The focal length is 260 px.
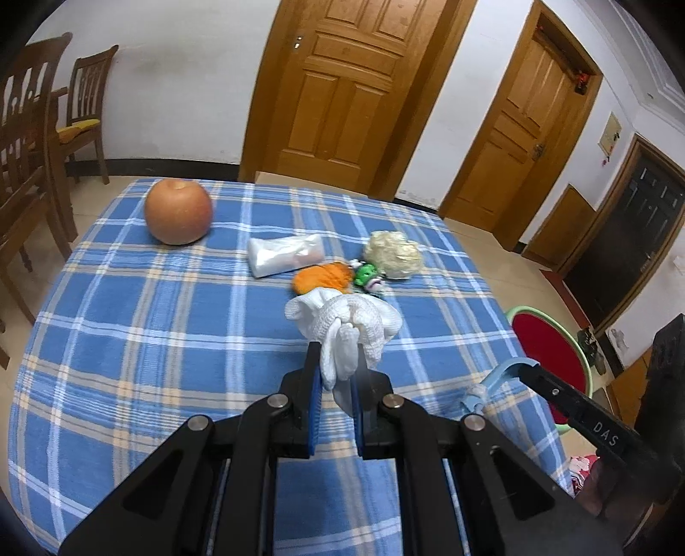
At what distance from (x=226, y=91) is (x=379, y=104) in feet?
3.007

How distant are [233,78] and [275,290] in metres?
1.402

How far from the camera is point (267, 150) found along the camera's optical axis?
1.533 meters

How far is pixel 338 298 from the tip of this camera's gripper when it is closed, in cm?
2.7

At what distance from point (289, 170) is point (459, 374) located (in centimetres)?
172.0

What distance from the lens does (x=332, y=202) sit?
383 mm

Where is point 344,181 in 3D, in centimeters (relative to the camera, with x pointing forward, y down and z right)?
(174.9, -71.1, 3.5)

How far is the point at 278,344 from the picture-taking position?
19.9 cm

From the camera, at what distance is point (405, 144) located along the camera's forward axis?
1.371 meters

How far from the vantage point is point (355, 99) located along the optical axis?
134.0cm

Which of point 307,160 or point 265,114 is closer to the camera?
point 265,114

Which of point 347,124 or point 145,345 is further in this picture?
point 347,124

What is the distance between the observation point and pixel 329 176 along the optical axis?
1.713m

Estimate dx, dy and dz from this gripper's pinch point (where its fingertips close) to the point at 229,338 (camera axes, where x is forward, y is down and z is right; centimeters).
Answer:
(5.8, 0.8, -8.5)

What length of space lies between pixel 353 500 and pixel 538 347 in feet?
1.618

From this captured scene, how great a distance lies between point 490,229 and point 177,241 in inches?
101.39

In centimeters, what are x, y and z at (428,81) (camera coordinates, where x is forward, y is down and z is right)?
(108.9, -112.5, 49.9)

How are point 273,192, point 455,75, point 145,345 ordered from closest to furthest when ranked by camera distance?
point 145,345, point 273,192, point 455,75

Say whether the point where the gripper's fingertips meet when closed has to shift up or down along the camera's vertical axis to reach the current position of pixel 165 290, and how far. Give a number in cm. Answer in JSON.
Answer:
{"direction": "up", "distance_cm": 2.8}

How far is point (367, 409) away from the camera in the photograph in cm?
7.6

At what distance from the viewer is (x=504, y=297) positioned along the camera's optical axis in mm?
1456

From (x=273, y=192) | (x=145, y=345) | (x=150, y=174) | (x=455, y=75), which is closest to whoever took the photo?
(x=145, y=345)

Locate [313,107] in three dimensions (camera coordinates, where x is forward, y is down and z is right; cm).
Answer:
(136.0, -108.5, -15.9)

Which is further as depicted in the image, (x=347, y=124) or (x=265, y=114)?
(x=347, y=124)

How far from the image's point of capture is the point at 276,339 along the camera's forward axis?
202mm

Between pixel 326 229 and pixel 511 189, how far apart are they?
7.581 ft

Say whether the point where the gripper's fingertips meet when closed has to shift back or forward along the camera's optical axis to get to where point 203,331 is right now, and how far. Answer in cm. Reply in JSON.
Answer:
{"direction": "forward", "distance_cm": 5.4}
